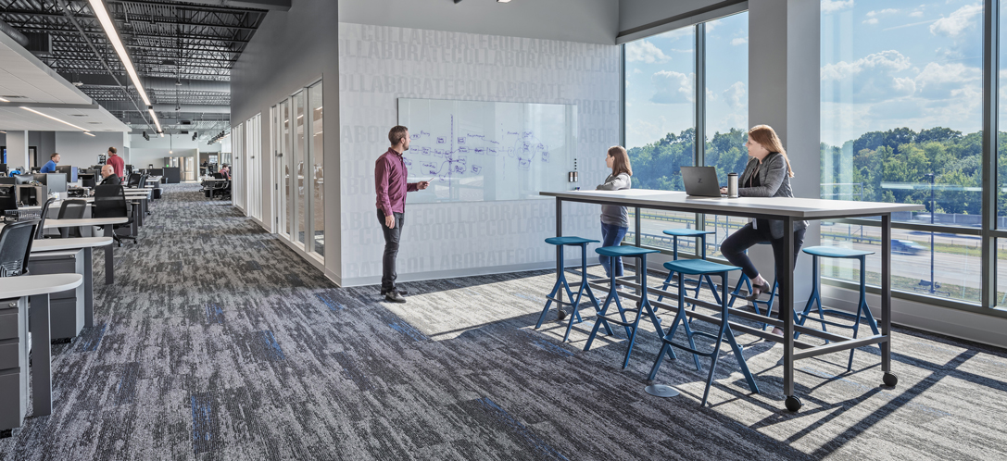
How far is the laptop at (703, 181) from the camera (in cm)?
403.9
